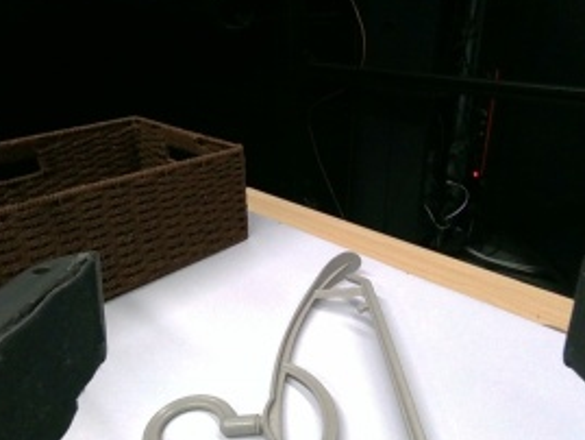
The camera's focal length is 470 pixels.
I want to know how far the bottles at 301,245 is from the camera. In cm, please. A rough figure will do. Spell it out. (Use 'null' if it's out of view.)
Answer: null
For this image, determine the depth of the basket at 109,188. In cm, please. A rough figure will do. Spell it out. (Use 'null' if it's out of view.)
Answer: forty-six centimetres
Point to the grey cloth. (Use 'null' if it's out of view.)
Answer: null
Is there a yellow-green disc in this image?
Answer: no
